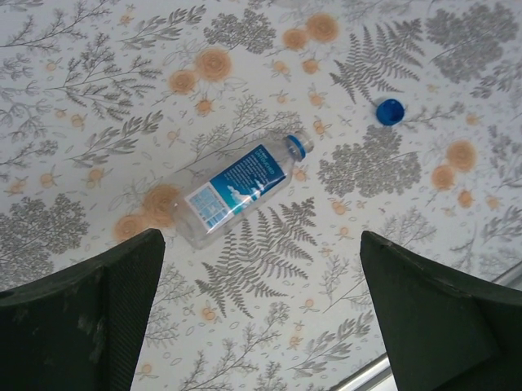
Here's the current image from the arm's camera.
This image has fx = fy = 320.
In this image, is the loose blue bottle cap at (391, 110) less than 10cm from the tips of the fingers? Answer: No
